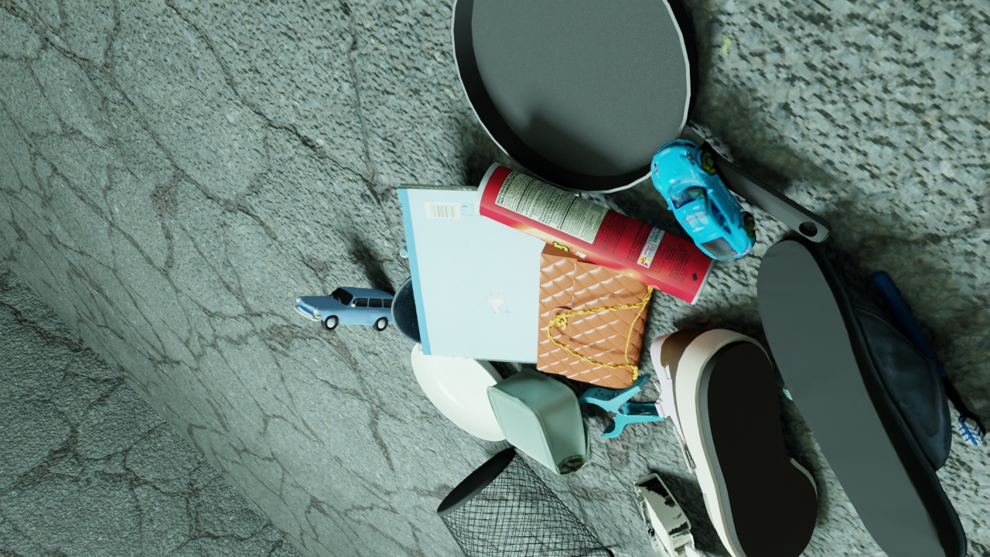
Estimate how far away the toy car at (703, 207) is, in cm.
54.7
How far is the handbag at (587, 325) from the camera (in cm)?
72.9
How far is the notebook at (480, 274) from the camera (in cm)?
77.7
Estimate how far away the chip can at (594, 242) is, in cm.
64.1
